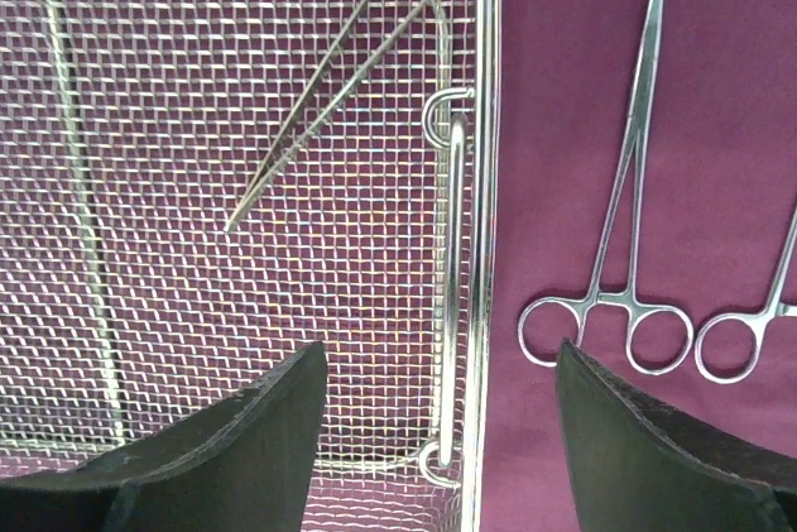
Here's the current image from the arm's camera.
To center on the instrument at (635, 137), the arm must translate right.
